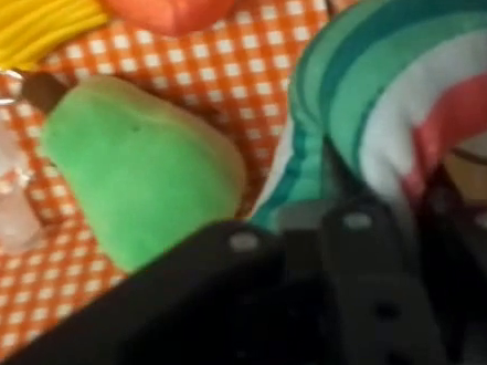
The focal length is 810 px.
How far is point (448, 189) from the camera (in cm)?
14.0
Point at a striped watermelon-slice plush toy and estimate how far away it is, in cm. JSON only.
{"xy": [425, 40], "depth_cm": 13.8}
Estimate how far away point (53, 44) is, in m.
0.32
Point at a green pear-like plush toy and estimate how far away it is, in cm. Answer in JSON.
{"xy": [145, 174], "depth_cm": 29.3}
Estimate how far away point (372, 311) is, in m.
0.10
